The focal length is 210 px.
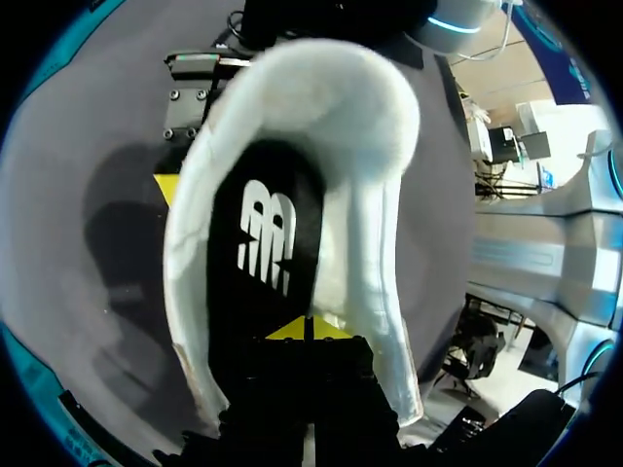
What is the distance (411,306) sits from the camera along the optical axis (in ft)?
0.684

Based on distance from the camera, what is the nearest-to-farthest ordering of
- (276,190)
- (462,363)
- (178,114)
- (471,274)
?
(178,114)
(276,190)
(471,274)
(462,363)

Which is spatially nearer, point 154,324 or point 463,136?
point 154,324

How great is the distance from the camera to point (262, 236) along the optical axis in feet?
0.340

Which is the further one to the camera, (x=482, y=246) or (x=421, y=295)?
(x=482, y=246)

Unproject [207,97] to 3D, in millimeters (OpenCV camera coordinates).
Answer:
(-48, -66, 72)

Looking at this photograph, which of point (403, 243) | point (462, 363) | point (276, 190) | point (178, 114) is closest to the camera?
point (178, 114)

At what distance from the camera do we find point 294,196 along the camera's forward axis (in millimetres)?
108

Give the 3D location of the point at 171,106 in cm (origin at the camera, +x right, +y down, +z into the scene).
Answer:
(-6.4, -6.1, 6.5)

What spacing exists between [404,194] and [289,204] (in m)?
0.138

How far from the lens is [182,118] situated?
69 millimetres

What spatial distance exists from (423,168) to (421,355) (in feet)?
0.845

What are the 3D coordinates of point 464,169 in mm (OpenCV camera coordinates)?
(241, -106, 241)

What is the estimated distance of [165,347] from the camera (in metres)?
0.119

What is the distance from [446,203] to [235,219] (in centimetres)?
24.9

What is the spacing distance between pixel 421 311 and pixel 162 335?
274 mm

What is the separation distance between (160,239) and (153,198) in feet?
0.096

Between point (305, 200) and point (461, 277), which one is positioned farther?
point (461, 277)

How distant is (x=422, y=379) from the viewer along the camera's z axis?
0.825 feet

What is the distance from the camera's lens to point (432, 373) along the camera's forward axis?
0.857 feet

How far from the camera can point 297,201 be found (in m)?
0.109

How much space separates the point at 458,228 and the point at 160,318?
13.89 inches

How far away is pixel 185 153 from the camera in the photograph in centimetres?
7.5
